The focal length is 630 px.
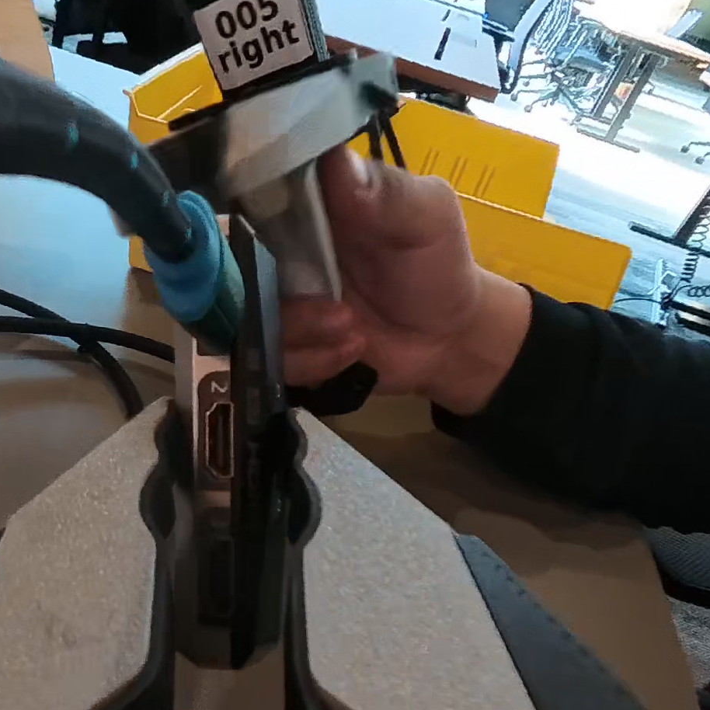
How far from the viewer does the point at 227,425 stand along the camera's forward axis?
0.385 feet

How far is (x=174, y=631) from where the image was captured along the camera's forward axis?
0.375 ft

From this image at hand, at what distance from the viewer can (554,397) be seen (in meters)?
0.319

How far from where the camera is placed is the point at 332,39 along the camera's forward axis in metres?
1.673

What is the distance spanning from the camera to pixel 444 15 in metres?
3.039

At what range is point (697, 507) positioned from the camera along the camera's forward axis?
1.116ft

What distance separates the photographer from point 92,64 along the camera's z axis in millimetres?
761

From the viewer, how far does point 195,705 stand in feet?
0.588
